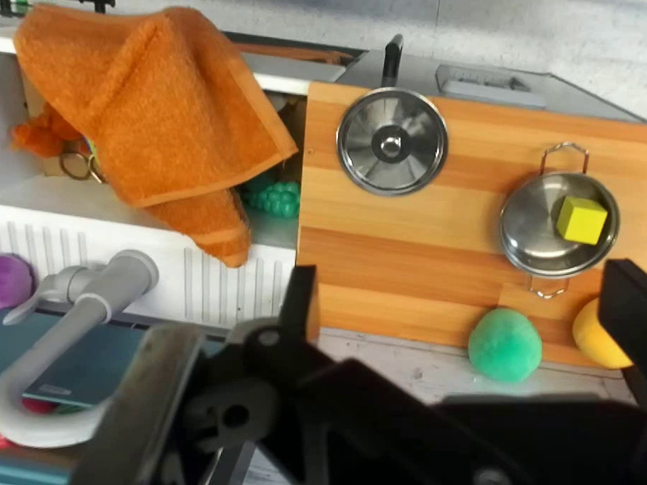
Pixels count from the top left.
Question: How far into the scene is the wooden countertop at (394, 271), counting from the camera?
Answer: ~55.9 centimeters

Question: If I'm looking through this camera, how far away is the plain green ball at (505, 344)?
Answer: ~53.2 centimeters

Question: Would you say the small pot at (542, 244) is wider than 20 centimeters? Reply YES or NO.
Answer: NO

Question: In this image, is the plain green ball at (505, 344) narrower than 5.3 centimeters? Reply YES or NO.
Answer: NO

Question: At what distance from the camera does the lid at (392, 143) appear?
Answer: ~49.1 centimeters

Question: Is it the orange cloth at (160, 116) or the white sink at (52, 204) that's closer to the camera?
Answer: The orange cloth

